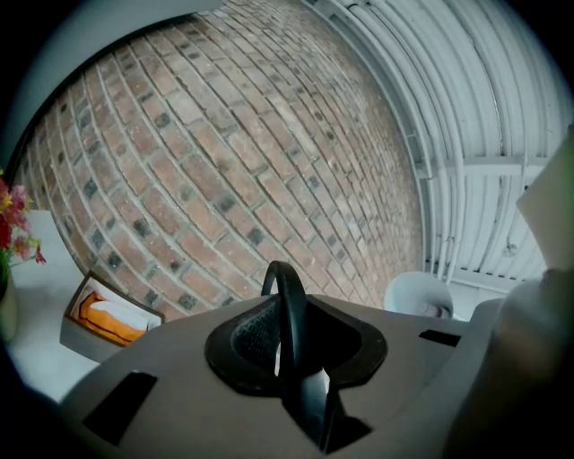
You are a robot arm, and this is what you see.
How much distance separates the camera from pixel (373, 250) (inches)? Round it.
~24in

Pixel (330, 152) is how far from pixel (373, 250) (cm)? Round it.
~49cm

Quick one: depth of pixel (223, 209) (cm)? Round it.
~28cm

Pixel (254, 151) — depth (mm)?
~293mm

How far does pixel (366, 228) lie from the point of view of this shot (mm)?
~545mm

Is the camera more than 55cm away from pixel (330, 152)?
no

